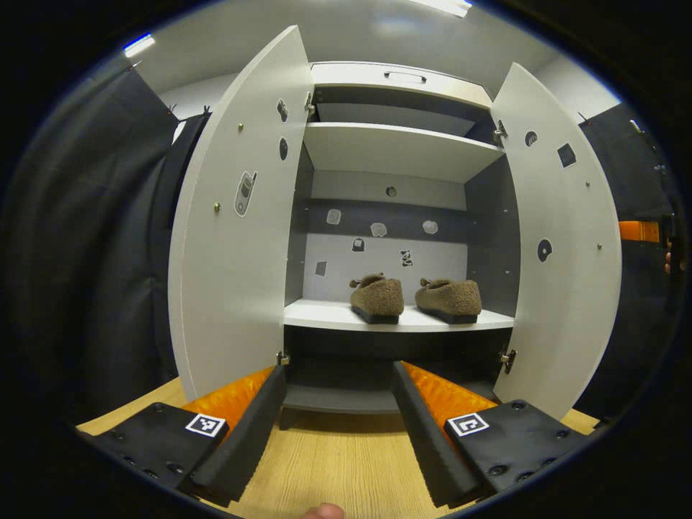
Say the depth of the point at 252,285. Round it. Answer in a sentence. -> The point at 252,285 appears at a camera distance of 28 cm.
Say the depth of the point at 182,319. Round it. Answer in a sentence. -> The point at 182,319 appears at a camera distance of 14 cm.
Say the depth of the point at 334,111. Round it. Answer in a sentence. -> The point at 334,111 appears at a camera distance of 57 cm.
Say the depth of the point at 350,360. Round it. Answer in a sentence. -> The point at 350,360 appears at a camera distance of 68 cm.
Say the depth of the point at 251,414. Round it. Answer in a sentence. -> The point at 251,414 appears at a camera distance of 8 cm.
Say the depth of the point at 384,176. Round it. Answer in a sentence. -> The point at 384,176 appears at a camera distance of 70 cm.
